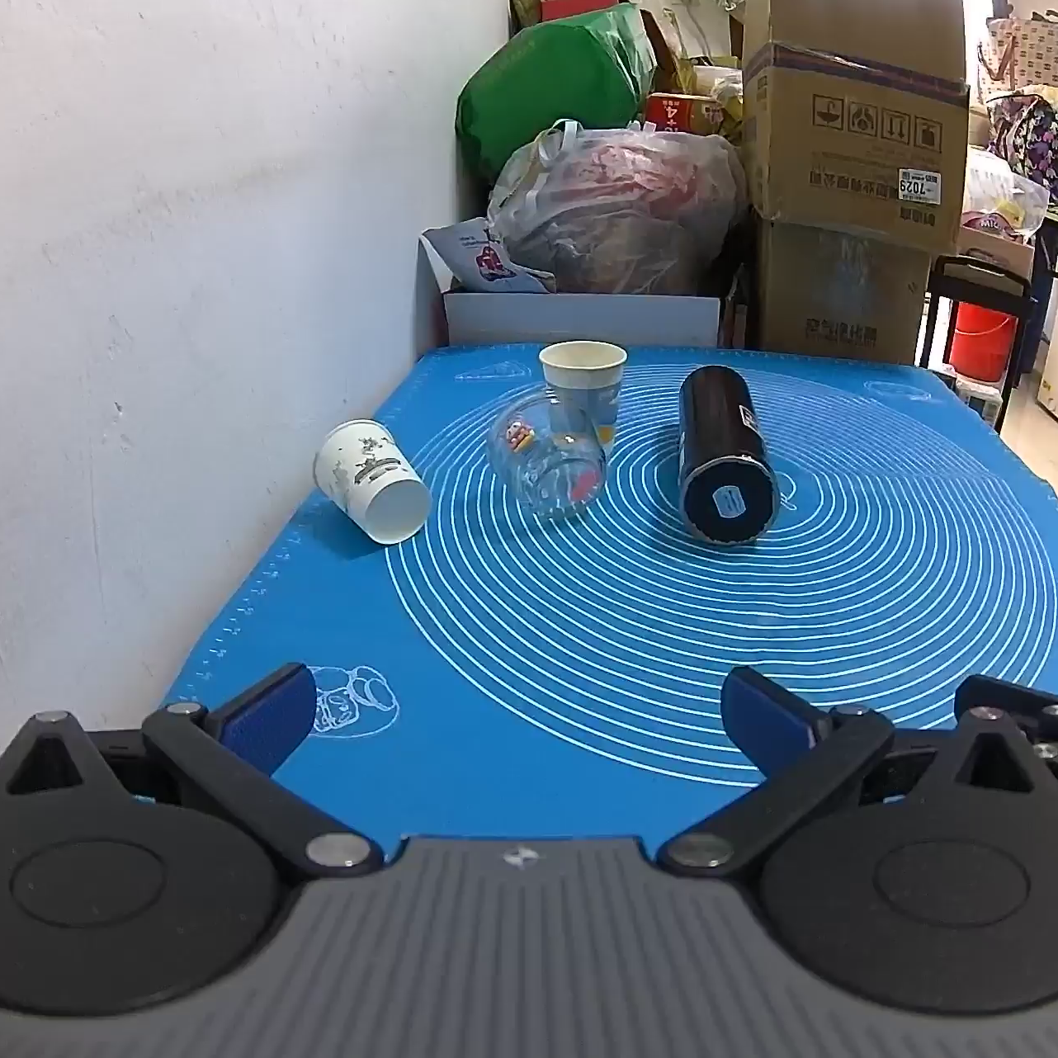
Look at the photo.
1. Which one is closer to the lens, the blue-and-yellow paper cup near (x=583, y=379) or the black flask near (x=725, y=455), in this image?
Going with the black flask.
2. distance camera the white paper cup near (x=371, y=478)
About 39.7 cm from the camera.
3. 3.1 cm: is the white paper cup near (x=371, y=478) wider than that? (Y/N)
Y
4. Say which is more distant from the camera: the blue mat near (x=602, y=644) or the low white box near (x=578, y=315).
That's the low white box.
